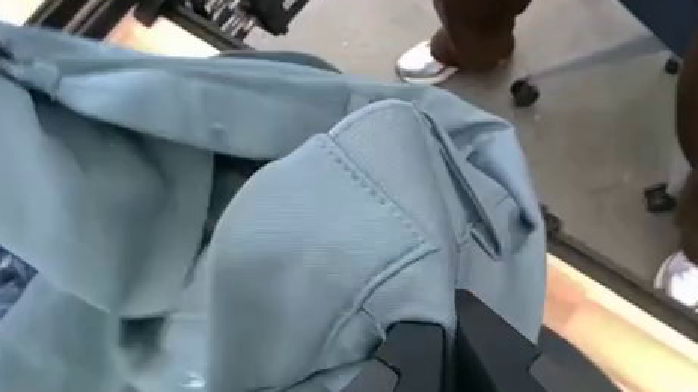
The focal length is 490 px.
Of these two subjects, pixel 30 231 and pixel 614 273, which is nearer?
pixel 30 231

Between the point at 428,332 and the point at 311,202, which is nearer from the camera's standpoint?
the point at 428,332

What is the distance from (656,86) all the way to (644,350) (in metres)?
0.978

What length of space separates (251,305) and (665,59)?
1292 mm

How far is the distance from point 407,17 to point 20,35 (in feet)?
3.931

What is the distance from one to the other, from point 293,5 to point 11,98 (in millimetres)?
539

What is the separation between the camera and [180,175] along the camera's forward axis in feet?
0.896

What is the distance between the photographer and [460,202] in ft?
0.365

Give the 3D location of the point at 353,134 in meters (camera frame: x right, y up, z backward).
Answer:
(0.001, 0.014, -0.114)

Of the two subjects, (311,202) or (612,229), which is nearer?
(311,202)

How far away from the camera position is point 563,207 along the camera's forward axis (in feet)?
3.389

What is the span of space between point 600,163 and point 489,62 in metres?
0.348

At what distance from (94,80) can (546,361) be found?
25.3cm

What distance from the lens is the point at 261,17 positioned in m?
0.699

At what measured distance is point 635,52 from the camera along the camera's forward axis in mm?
1111

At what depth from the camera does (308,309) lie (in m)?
0.105

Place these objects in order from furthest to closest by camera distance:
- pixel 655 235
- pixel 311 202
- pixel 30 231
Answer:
pixel 655 235 → pixel 30 231 → pixel 311 202

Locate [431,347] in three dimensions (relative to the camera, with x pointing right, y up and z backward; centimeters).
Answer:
(1.3, -2.3, -7.3)

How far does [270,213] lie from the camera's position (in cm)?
11.1

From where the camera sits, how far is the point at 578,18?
1.189 meters

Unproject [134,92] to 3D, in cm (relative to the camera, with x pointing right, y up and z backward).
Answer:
(-10.4, 5.0, -25.5)

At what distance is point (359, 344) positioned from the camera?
9.9cm

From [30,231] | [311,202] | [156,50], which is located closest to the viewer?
[311,202]
